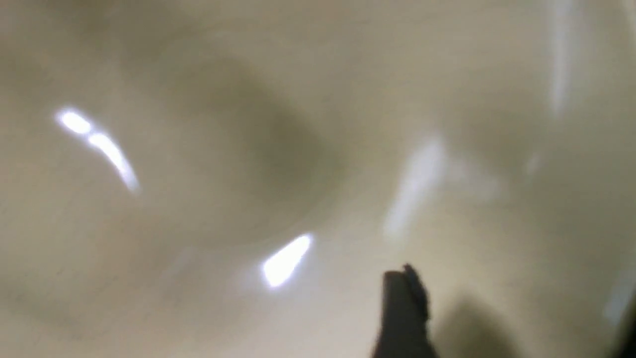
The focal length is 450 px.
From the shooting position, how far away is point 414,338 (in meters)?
0.086

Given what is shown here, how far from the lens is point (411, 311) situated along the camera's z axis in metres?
0.092

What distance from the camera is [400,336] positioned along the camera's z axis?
86 millimetres

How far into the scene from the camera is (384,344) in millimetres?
85
